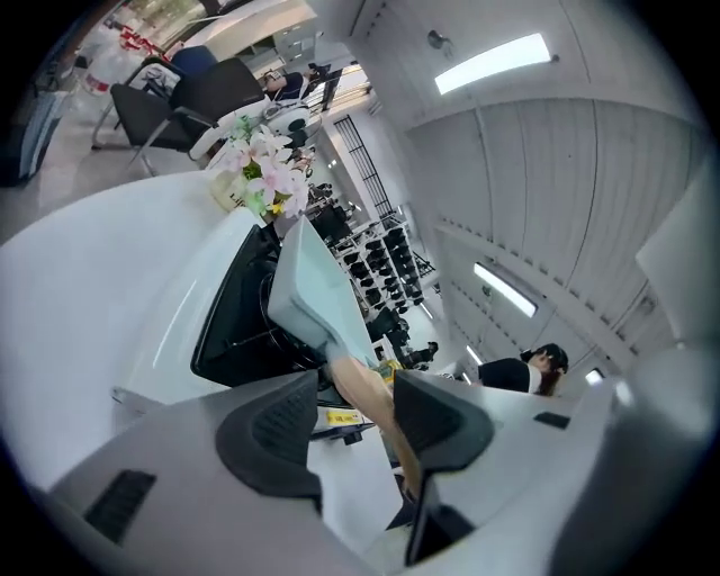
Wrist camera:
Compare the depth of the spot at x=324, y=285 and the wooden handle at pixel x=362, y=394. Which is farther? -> The farther one is the spot at x=324, y=285.
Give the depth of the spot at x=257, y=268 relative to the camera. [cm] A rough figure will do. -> Somewhere near 18 cm.
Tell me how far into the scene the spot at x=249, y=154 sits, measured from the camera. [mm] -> The depth is 220 mm.
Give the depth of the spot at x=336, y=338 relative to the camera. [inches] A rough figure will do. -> Maybe 5 in.
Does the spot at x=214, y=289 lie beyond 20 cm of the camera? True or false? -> false
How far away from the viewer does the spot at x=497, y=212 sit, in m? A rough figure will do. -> It's about 1.78 m away.
